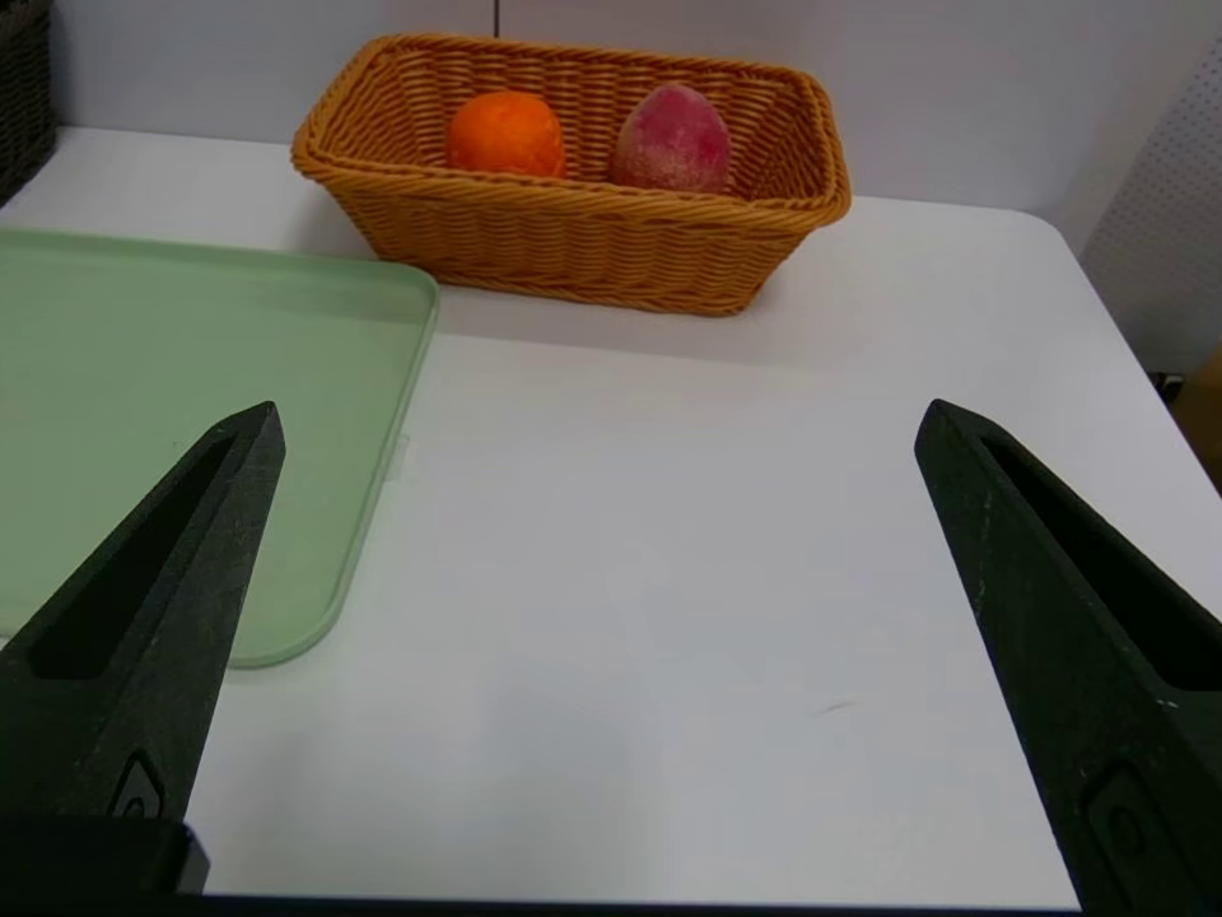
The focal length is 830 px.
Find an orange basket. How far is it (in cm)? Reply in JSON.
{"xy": [589, 240], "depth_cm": 44.6}
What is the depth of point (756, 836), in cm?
28.0
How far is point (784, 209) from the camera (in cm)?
40.5
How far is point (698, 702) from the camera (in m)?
0.315
